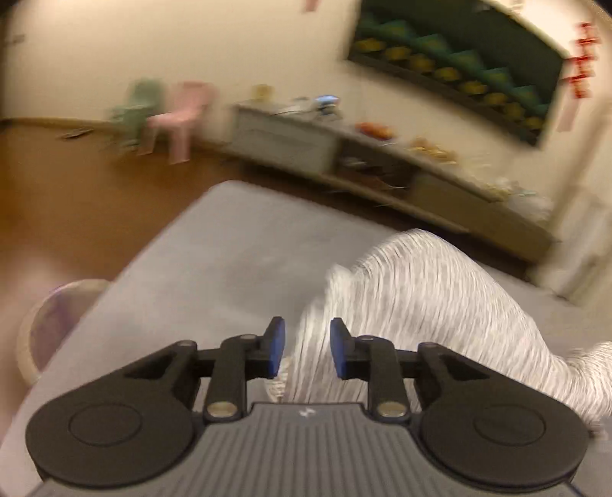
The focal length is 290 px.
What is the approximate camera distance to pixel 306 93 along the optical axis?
5.077ft

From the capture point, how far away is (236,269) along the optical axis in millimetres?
403

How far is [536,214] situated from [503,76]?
100.3cm

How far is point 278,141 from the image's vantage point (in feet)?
4.708

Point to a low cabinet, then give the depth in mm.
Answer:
(383,161), 1575 mm

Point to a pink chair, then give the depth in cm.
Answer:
[180, 119], 149.0 cm

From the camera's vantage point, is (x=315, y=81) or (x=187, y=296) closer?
(x=187, y=296)

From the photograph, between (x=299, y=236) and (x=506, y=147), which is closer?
(x=299, y=236)

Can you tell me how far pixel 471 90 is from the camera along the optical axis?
124.9cm

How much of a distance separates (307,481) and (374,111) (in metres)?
1.822

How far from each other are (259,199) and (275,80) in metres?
1.373

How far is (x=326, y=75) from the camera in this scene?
1458mm

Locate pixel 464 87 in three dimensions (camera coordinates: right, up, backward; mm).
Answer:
(905, 993, -1255)

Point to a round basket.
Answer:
[50,325]

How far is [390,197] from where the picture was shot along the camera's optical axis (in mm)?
1510

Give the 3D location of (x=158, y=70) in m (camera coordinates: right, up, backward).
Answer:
(-1.093, 1.356, -1.512)

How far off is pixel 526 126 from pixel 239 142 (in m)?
1.791

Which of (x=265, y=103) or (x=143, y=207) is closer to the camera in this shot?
(x=143, y=207)

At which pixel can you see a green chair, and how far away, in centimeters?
[138,111], 147.0 centimeters

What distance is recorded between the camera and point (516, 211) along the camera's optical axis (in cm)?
144.3

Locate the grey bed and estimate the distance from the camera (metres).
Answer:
(230,245), 0.439 metres

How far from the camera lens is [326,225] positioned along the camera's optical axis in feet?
1.836
